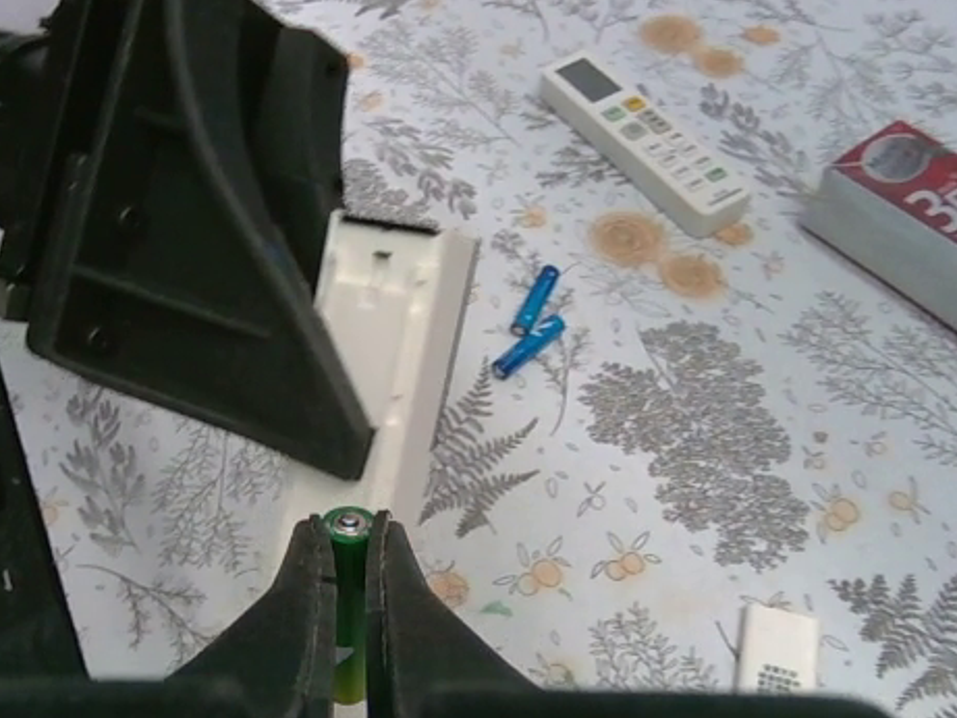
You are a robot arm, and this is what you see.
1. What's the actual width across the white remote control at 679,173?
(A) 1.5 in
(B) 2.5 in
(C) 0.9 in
(A) 1.5 in
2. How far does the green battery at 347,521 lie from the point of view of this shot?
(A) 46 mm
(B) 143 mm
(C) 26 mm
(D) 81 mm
(B) 143 mm
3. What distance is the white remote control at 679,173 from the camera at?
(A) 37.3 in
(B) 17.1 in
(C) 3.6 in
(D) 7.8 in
(B) 17.1 in
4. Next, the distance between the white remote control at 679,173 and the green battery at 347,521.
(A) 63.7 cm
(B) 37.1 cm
(B) 37.1 cm
